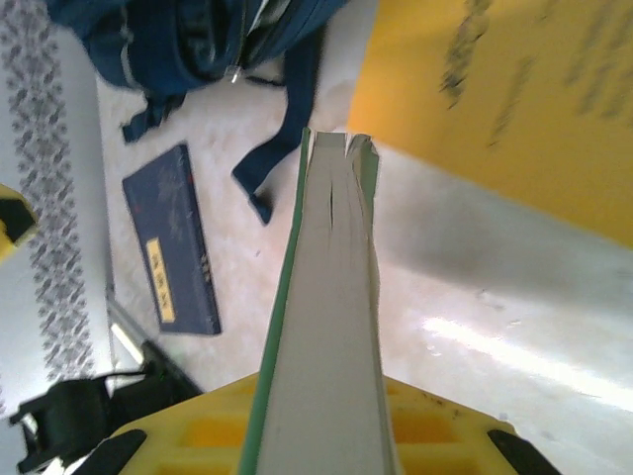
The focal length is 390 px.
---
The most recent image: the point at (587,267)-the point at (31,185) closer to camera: point at (587,267)
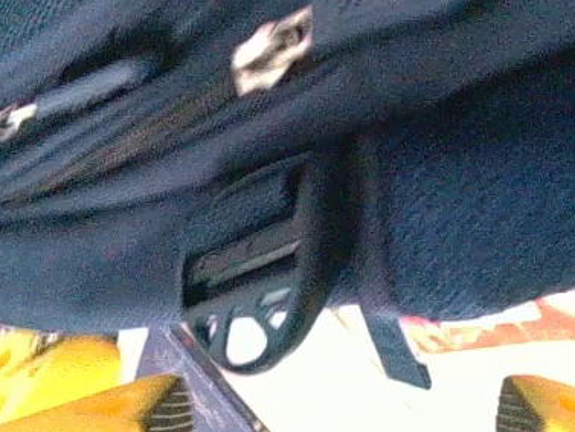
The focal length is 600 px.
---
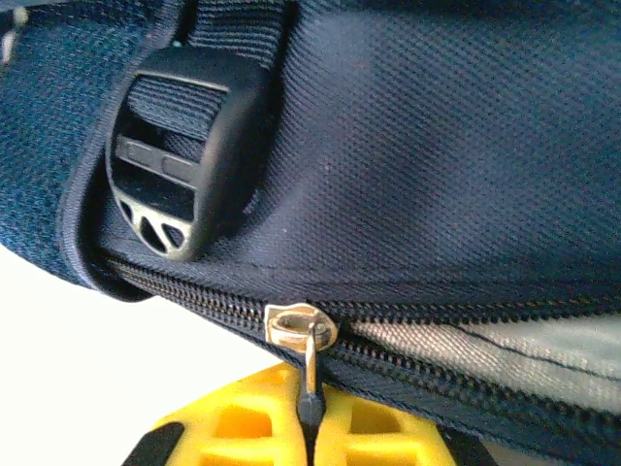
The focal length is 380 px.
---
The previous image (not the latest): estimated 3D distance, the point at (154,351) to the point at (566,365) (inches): 13.3
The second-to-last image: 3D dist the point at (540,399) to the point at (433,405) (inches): 7.9
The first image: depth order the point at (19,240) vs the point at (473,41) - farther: point at (19,240)
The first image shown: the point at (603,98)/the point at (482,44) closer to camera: point at (603,98)
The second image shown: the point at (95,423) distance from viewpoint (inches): 3.1
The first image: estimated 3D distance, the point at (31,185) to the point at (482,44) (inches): 27.0
